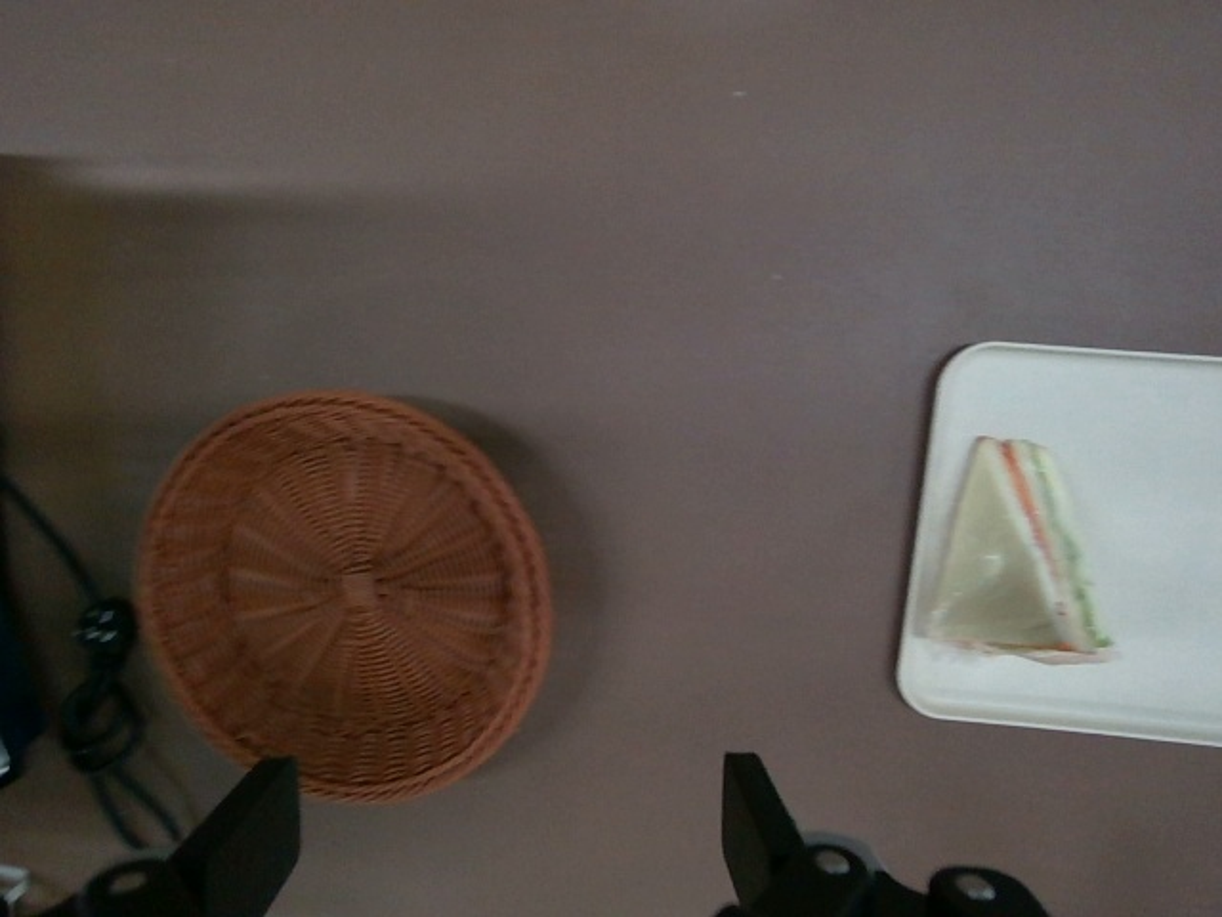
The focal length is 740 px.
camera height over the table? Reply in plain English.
The camera is at 20.6 in.
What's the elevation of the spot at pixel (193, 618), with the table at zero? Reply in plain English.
It's 1.3 in up.
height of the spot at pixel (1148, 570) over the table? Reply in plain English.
Its height is 0.0 in.
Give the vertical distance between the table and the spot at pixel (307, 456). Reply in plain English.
Its height is 0.6 in.
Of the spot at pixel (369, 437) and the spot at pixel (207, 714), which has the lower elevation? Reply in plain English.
The spot at pixel (369, 437) is lower.
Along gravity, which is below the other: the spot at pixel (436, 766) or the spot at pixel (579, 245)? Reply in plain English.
The spot at pixel (579, 245) is lower.
